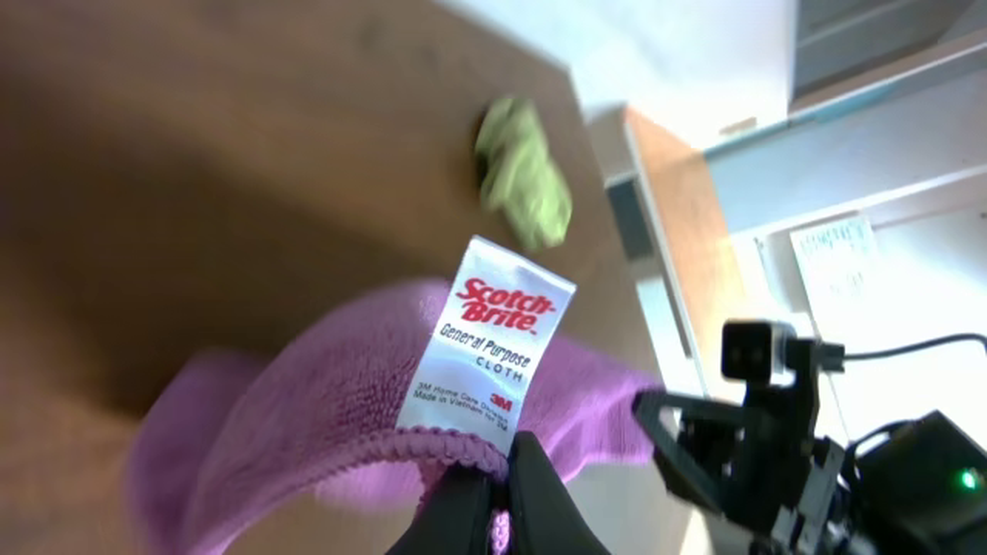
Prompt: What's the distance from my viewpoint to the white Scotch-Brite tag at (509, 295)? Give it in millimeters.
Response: Estimated at 95 mm.

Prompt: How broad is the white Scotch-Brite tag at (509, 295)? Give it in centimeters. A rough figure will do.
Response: Maybe 2 cm.

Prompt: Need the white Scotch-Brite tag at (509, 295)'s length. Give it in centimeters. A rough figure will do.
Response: I'd put the white Scotch-Brite tag at (509, 295) at 3 cm.

